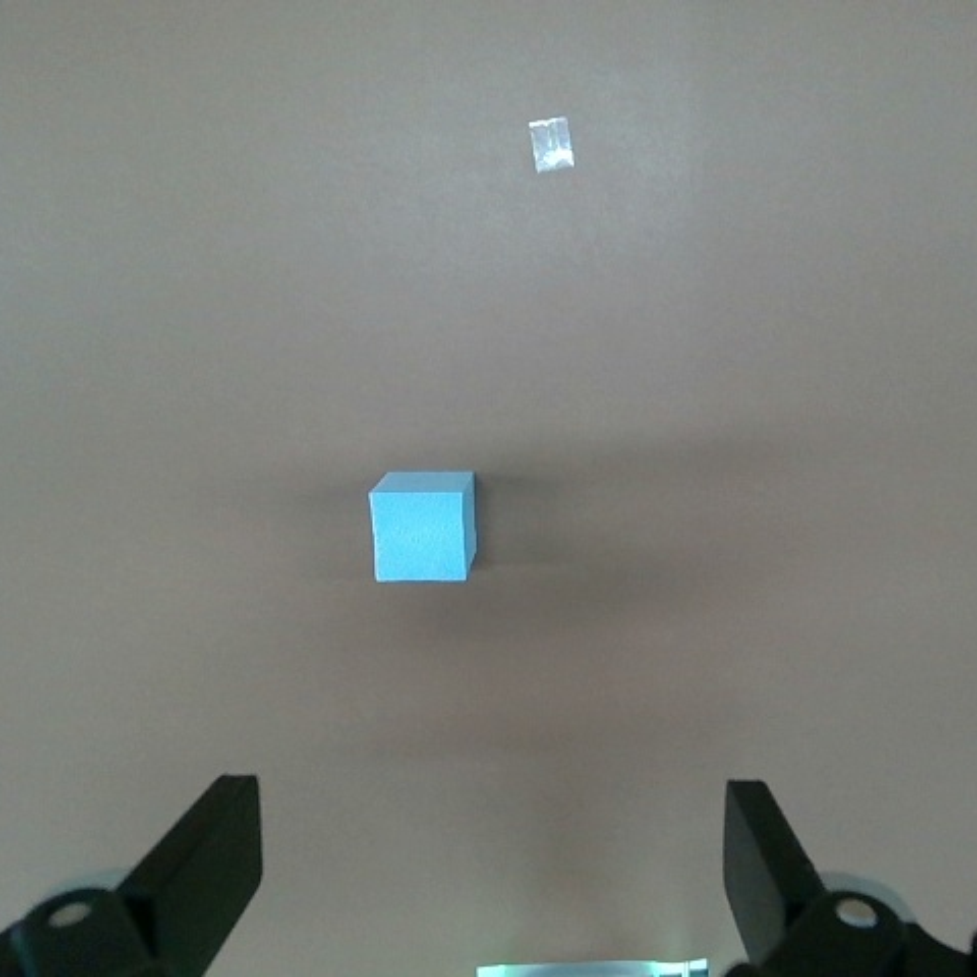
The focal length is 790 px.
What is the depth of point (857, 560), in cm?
57.1
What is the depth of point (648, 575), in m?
0.574
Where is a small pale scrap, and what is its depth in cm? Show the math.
Position in the image: (550, 133)
Opposite edges: (547, 118), (555, 169)
Apparent span = √((555 - 547)² + (169 - 118)²) = 52 px
Physical span ≈ 3.0 cm
Distance = focal length × physical span / apparent span = 790 × 3.0 / 52 = 45.6 cm
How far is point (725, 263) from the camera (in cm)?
51.3
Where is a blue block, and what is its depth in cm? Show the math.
Position in the image: (424, 509)
Opposite edges: (422, 473), (422, 581)
Apparent span = 581 - 473 = 108 px
Physical span ≈ 7.2 cm
Distance = focal length × physical span / apparent span = 790 × 7.2 / 108 = 52.7 cm
